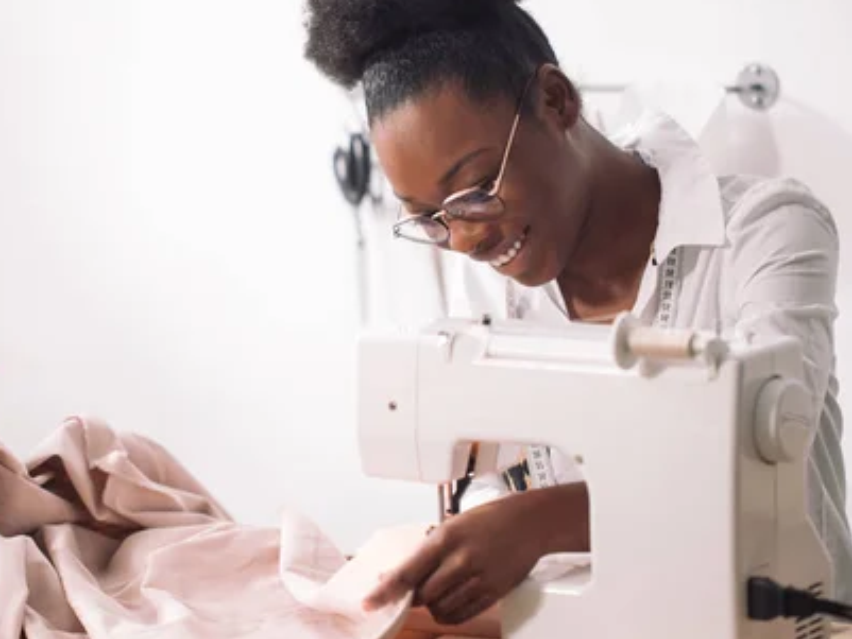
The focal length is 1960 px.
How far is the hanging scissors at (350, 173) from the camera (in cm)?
435.5
